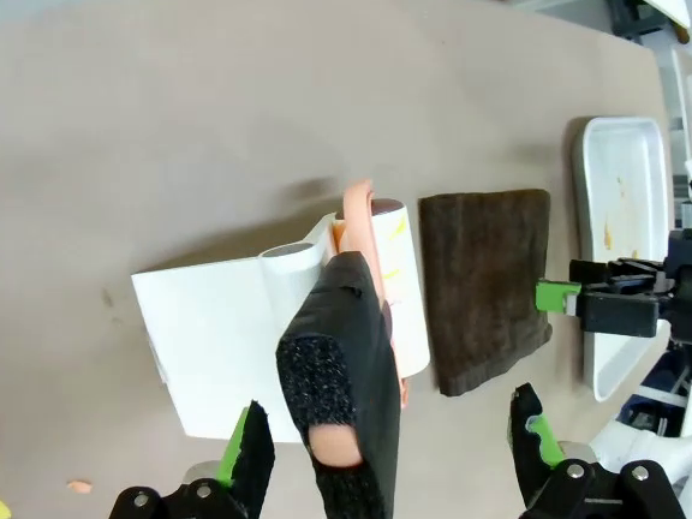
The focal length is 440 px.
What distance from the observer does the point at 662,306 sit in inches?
9.66

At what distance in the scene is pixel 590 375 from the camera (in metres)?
0.474

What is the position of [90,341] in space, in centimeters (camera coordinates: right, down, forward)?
(-14.0, 4.4, 20.8)

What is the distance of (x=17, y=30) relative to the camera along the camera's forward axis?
0.539 ft

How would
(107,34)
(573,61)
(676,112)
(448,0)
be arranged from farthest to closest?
(676,112) > (573,61) > (448,0) > (107,34)

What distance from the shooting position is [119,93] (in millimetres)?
204

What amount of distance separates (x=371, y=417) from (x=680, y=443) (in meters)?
0.854

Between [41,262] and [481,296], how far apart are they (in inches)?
12.55

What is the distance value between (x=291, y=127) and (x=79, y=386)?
0.198 metres

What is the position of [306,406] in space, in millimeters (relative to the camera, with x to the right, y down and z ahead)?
(-11, 41, 118)

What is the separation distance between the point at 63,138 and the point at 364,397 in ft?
0.648

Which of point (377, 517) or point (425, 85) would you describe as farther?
point (425, 85)

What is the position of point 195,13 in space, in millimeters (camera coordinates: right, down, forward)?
(-89, -145, 220)

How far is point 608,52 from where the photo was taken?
491mm

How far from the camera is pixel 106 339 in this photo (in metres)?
0.213

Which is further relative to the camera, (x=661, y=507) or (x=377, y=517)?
(x=377, y=517)

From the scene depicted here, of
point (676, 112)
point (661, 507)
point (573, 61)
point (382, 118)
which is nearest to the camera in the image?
point (661, 507)

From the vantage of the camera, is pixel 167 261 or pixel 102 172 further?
pixel 167 261

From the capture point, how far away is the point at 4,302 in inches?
7.06

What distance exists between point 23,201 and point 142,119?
0.079 m

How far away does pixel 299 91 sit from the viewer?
261 millimetres

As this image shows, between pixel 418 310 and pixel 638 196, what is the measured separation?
517mm

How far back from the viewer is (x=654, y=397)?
5.457 feet
